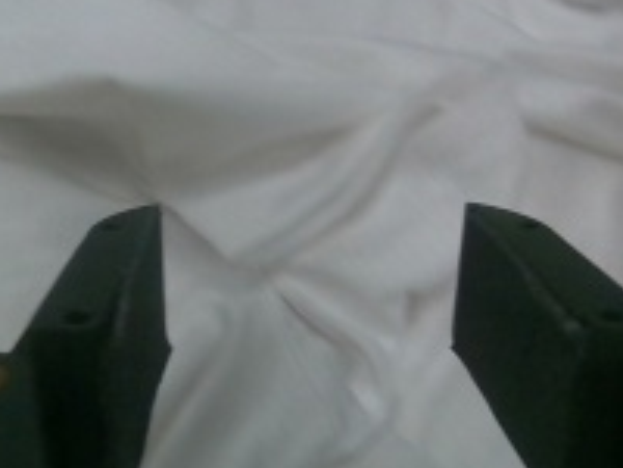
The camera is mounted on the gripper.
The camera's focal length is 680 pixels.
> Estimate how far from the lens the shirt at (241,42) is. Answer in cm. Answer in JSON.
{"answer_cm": 17.8}
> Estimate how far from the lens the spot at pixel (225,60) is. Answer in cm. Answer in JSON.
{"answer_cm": 16.5}
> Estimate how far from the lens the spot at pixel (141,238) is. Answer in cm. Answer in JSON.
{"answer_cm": 9.2}
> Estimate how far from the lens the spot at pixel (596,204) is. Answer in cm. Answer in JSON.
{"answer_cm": 18.6}
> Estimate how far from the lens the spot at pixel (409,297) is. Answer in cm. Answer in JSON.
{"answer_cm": 15.7}
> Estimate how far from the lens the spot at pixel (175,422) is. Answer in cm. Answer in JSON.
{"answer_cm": 13.2}
